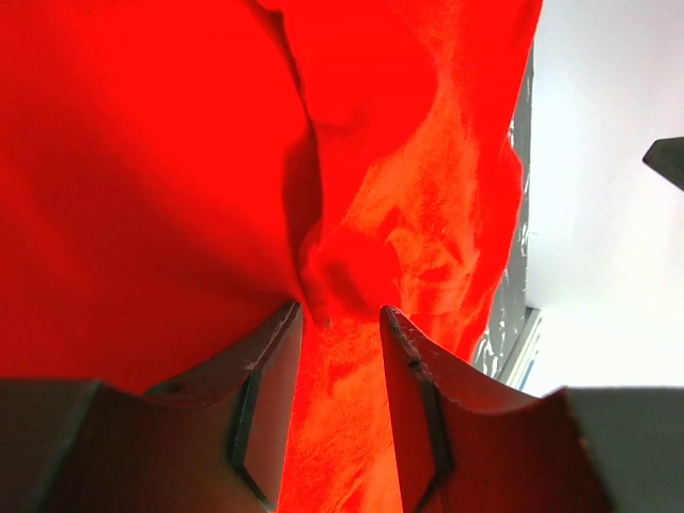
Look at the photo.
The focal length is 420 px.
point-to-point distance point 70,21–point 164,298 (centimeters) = 6.3
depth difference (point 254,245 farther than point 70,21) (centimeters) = 5.0
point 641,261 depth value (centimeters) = 44.0
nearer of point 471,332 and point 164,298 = point 164,298
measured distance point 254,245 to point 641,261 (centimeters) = 46.5
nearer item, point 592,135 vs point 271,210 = point 271,210
